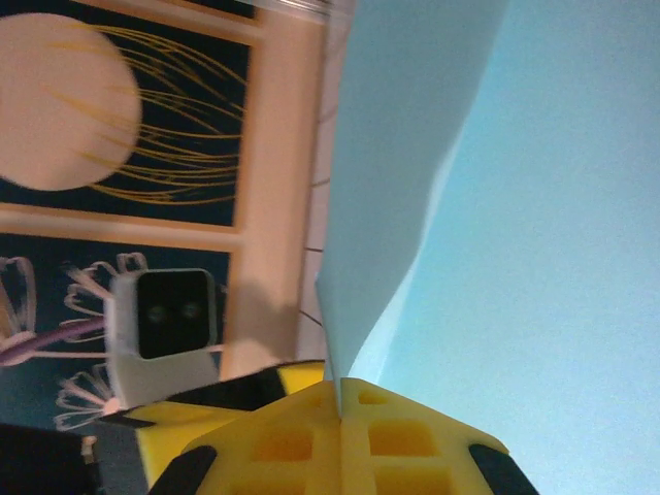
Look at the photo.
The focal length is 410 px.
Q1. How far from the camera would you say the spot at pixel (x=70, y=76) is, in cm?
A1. 60 cm

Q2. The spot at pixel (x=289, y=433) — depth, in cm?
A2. 7 cm

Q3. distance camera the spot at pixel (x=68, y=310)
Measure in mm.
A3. 612 mm

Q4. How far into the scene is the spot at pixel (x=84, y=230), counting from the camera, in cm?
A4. 61 cm

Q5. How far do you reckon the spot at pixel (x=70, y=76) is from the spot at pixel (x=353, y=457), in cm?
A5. 73 cm

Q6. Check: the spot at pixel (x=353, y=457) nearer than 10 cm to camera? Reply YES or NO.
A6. YES

